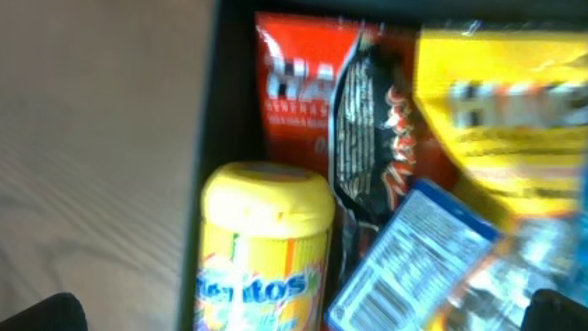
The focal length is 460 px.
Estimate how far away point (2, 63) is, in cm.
35.0
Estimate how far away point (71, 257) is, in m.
0.34
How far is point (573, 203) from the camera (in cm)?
16.1
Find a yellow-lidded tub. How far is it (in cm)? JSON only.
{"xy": [268, 204], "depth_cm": 17.7}
